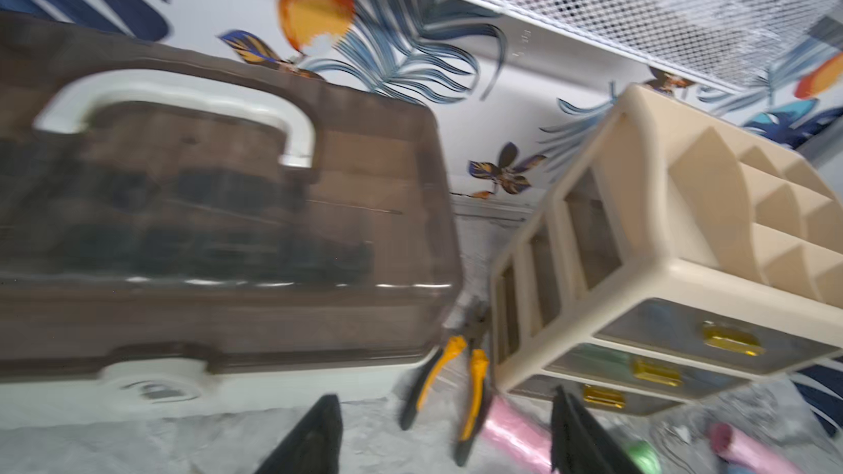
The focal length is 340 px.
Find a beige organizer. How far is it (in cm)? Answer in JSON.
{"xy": [677, 280], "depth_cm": 21.5}
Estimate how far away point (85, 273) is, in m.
0.147
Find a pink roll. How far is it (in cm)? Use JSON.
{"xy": [735, 446], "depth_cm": 42.2}
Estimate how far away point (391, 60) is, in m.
0.397
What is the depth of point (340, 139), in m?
0.237
